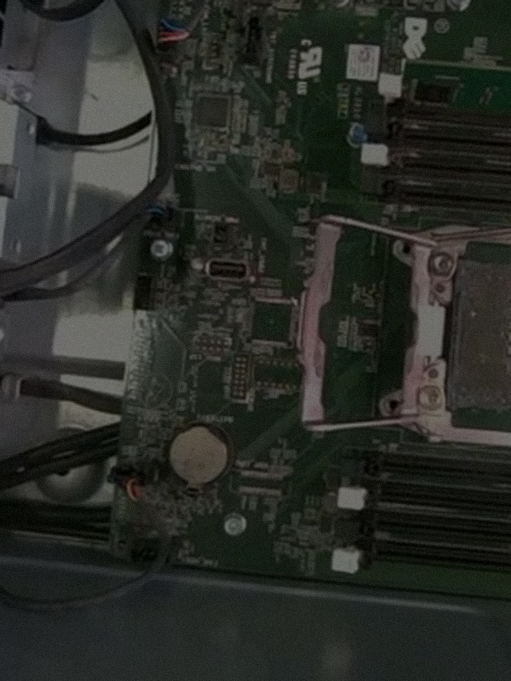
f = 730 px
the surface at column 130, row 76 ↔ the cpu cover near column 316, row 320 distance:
4.7 inches
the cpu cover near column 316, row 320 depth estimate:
10.1 inches
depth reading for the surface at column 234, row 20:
10.2 inches
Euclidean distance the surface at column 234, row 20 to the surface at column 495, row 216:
4.7 inches
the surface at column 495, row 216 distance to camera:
9.6 inches
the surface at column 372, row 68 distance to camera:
9.9 inches
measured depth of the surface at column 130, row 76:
11.0 inches
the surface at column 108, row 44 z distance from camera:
11.0 inches
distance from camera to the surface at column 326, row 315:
10.1 inches
